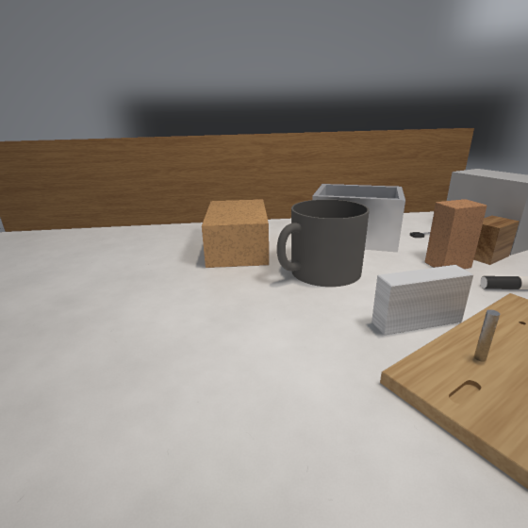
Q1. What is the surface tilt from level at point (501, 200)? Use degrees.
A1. around 90 degrees

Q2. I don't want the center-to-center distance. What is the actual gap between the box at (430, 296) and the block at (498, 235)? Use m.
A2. around 0.15 metres

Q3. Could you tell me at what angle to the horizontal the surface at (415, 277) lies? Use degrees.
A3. around 2 degrees

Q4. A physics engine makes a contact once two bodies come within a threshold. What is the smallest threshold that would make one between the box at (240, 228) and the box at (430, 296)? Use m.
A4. around 0.16 metres

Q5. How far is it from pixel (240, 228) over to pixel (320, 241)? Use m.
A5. around 0.11 metres

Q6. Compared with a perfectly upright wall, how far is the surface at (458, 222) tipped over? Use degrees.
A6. around 0 degrees

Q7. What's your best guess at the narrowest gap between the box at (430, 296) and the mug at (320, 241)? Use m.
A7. around 0.07 metres

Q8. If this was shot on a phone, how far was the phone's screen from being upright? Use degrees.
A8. around 24 degrees

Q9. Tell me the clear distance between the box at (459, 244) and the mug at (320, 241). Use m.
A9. around 0.09 metres

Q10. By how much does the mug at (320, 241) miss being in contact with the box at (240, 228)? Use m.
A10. around 0.03 metres

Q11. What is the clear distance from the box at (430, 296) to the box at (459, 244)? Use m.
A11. around 0.09 metres

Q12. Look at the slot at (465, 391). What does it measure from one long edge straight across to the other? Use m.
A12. around 0.01 metres

